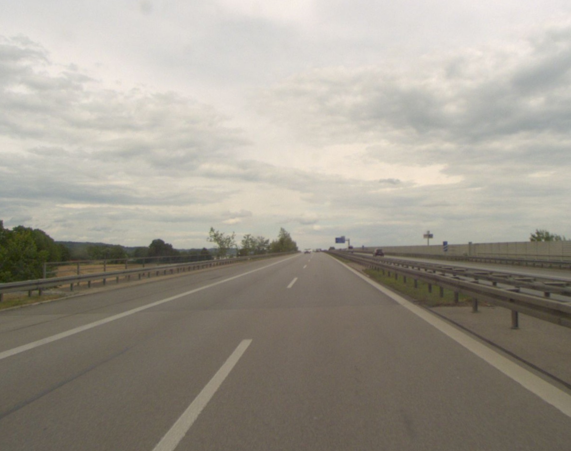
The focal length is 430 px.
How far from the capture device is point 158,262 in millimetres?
29485

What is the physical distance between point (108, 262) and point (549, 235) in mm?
42282

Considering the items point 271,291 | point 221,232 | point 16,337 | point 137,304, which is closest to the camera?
point 16,337

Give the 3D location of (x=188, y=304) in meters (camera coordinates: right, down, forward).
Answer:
(-2.99, 2.50, 13.65)

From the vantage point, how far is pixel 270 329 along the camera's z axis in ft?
29.2

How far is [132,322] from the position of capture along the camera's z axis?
10592 millimetres

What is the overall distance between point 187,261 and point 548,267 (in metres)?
29.7

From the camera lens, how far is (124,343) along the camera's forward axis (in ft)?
26.8

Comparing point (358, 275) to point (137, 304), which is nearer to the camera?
point (137, 304)

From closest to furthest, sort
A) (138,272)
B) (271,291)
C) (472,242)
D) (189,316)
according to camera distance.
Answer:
(189,316) < (271,291) < (138,272) < (472,242)

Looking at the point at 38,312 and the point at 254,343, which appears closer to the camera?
the point at 254,343

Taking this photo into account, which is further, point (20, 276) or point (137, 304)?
point (20, 276)

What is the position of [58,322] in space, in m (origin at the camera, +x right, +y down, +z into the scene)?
(-5.59, 2.43, 11.06)

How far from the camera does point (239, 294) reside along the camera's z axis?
629 inches

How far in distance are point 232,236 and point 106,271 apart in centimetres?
4572

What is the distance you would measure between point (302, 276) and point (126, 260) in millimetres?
9898

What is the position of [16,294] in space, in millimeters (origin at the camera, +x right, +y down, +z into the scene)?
(-8291, 2187, 13981)

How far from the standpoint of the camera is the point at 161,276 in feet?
89.6

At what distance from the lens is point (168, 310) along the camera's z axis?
1252 centimetres

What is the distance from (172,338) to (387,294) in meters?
8.25

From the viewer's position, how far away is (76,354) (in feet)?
24.1

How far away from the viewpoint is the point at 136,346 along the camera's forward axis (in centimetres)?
780

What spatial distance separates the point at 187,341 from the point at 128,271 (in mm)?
15143
